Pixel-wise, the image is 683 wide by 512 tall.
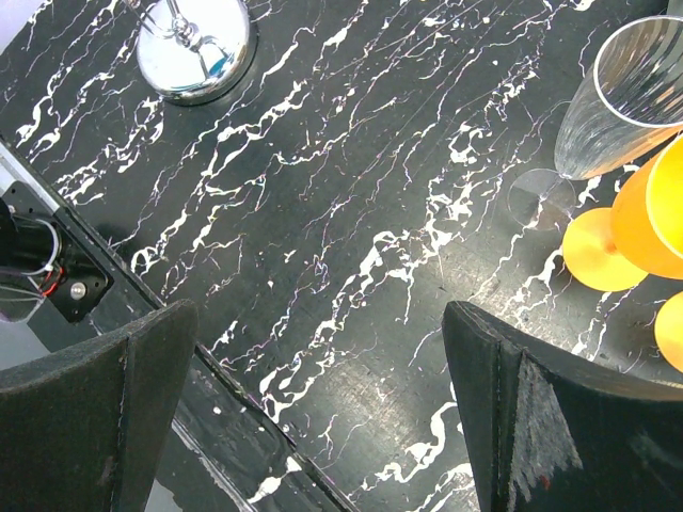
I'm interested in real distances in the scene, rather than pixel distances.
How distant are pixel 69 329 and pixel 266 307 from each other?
239mm

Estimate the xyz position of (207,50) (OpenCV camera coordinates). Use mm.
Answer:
(-149, -231, 460)

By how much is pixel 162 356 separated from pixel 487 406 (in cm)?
8.9

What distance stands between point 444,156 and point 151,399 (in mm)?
363

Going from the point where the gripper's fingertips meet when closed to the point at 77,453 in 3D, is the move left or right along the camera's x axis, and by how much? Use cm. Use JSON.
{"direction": "left", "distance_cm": 4.2}

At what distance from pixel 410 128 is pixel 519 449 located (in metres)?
0.37

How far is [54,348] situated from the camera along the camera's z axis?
0.47 metres

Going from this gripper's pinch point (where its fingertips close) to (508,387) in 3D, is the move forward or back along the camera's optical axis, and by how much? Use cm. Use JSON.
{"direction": "back", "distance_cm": 5.3}

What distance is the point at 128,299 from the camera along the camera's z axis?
46.3 centimetres

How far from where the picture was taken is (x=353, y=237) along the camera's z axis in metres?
0.42

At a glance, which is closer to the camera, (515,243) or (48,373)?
(48,373)

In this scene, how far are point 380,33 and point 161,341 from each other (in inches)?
16.92

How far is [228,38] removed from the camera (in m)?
0.46

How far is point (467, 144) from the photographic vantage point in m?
0.41

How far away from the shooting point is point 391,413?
38.5 centimetres

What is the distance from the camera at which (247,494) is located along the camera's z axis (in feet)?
1.32

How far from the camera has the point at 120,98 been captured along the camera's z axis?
0.51 metres

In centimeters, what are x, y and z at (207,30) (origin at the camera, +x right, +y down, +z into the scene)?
(-15.0, -25.5, 46.2)

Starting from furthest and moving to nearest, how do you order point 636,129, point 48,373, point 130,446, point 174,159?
point 174,159 > point 636,129 > point 130,446 > point 48,373

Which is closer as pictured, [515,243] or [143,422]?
[143,422]

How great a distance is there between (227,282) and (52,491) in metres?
0.37

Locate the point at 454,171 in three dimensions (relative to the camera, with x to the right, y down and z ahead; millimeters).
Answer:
(108, -86, 406)

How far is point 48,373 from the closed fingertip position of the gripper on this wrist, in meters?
0.09

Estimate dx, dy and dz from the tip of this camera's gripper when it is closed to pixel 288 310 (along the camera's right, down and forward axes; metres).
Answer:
(-0.045, 0.034, 0.271)

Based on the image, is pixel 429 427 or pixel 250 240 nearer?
pixel 429 427

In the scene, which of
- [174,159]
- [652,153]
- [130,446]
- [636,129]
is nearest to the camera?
[130,446]

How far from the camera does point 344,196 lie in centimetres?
42.6
